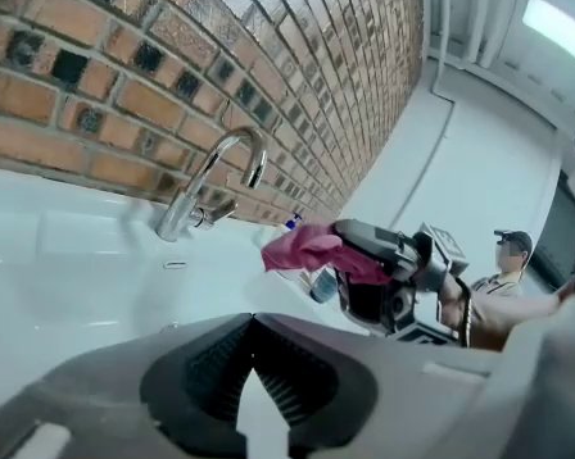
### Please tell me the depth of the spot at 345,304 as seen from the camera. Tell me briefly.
It's about 24.7 cm away.

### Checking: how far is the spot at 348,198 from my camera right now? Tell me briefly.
143.6 cm from the camera.

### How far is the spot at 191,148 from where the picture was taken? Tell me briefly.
The camera is 33.0 cm from the spot at 191,148.

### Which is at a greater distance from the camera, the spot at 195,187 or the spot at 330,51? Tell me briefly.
the spot at 330,51

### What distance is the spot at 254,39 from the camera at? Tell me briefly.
Estimated at 27.1 cm.

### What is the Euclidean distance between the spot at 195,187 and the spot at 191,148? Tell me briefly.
Approximately 9.2 cm.

